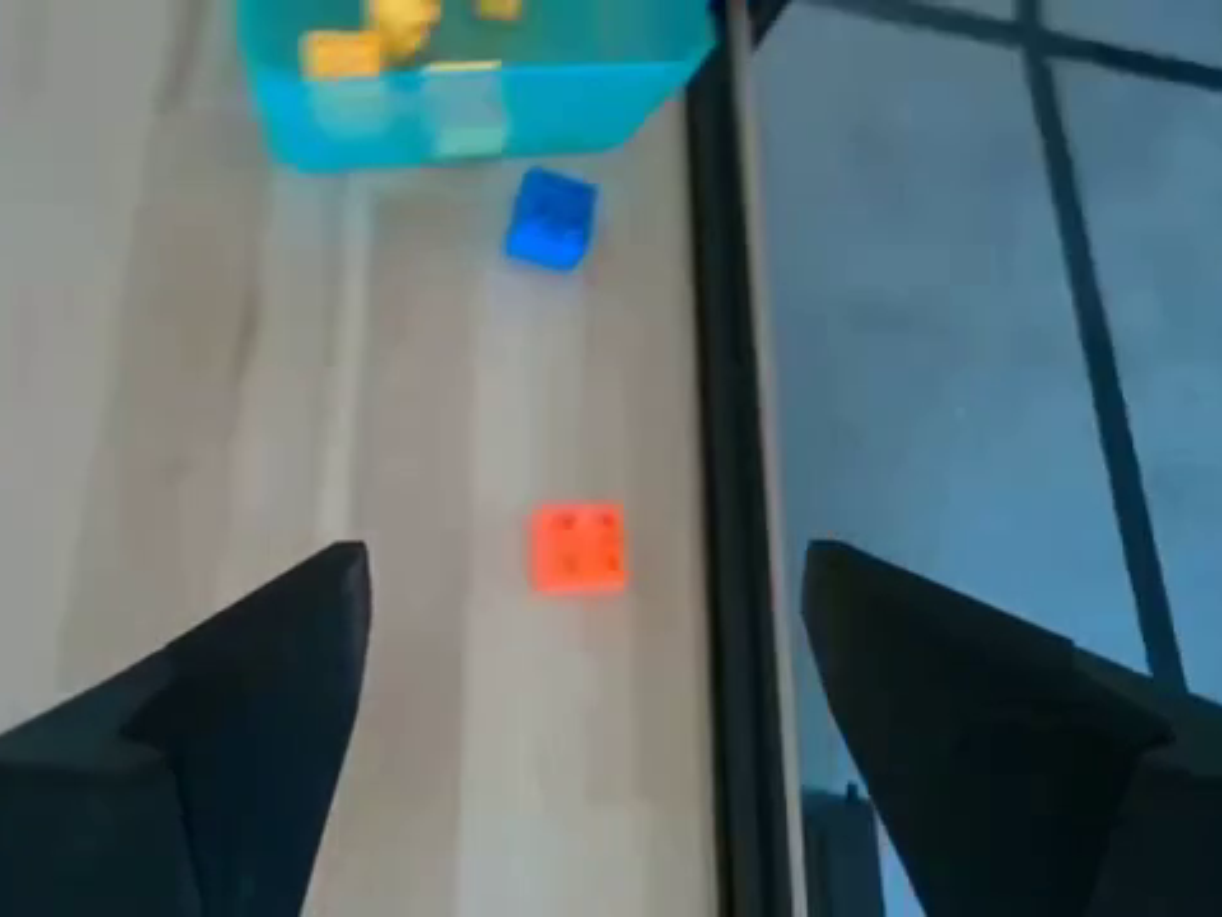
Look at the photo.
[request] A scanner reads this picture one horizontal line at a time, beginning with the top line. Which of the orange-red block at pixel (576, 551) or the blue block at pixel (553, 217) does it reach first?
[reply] The blue block
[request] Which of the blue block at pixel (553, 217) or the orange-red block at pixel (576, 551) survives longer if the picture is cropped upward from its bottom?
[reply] The blue block
